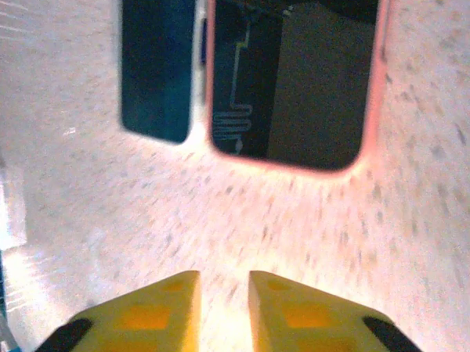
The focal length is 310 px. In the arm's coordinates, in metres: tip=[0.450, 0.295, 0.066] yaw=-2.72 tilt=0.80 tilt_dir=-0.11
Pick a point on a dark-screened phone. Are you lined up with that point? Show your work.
Dark-screened phone: pixel (298, 68)
Spot straight below the gripper: (304, 244)
Offset right in the picture ≈ 0.003 m
Offset up in the picture ≈ 0.071 m
Picture right, in the arm's axes = (cos(yaw), sin(yaw)) = (cos(-2.72), sin(-2.72)) = (-0.912, -0.409)
Picture up, in the arm's axes = (-sin(yaw), cos(yaw)) = (0.409, -0.912)
Move = offset right × picture right + offset up × picture up = 0.003 × (-0.912, -0.409) + 0.071 × (0.409, -0.912) = (0.026, -0.066) m
Goal = tip + move = (0.450, 0.295) + (0.026, -0.066) = (0.476, 0.229) m
Length of the move = √(0.026² + (-0.066)²) = 0.071 m
Lined up (within 0.02 m)? 0.071 ≥ 0.02, so no
